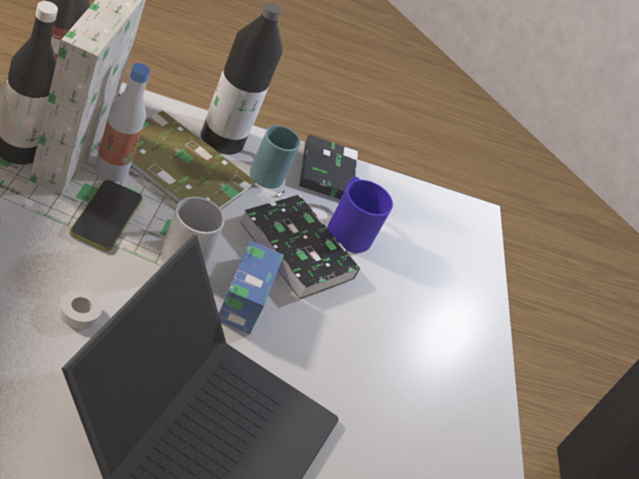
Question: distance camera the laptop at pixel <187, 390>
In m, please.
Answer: around 1.58 meters

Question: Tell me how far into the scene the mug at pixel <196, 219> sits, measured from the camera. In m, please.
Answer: around 1.77 meters

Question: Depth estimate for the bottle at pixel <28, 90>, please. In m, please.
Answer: around 1.67 meters

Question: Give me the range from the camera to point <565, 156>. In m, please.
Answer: around 4.05 meters

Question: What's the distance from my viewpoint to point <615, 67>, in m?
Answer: around 3.79 meters

